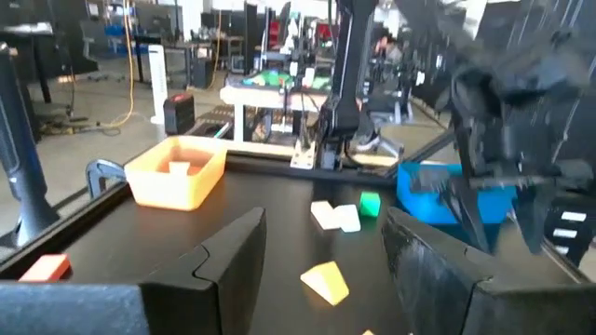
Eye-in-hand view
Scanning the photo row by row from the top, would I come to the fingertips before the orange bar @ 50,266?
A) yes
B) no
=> A) yes
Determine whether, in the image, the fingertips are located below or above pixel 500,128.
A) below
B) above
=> A) below
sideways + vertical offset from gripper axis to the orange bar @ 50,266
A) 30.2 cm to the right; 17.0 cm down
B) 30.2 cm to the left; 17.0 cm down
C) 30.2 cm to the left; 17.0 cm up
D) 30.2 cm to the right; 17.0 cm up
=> B) 30.2 cm to the left; 17.0 cm down
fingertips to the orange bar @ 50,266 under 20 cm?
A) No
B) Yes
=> A) No
